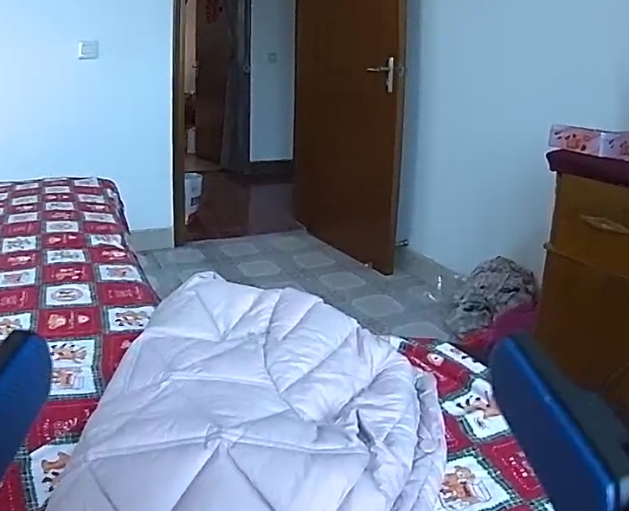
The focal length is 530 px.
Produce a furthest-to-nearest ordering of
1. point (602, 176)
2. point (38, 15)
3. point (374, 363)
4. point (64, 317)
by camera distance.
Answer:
point (38, 15), point (602, 176), point (64, 317), point (374, 363)

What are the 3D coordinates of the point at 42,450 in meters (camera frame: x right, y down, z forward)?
(-0.237, 0.185, 0.411)

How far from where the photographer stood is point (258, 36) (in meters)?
3.934

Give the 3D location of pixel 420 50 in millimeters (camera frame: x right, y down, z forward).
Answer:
(457, -845, 2078)

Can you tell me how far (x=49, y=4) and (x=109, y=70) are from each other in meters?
0.432

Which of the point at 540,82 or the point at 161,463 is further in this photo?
the point at 540,82

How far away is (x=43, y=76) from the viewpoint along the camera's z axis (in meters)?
2.078

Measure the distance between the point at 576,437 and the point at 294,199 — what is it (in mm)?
3052

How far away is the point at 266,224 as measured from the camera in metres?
3.145

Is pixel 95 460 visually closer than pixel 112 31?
Yes

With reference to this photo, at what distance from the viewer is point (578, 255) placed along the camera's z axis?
3.150ft

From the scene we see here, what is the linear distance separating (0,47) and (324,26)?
159.6 centimetres

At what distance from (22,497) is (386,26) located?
2.141 metres

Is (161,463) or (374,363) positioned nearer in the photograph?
(161,463)

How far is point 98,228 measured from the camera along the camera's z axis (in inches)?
41.19

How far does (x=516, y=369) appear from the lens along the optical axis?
116 mm

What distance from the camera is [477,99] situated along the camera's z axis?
1842 mm

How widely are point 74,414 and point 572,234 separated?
91.6 centimetres

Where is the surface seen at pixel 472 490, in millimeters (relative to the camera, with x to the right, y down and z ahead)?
(135, 202, 405)

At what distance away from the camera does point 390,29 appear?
80.63 inches

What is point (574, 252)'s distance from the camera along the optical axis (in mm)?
970

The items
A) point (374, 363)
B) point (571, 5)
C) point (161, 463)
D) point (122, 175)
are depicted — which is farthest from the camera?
point (122, 175)

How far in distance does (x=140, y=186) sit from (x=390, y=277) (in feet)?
4.142
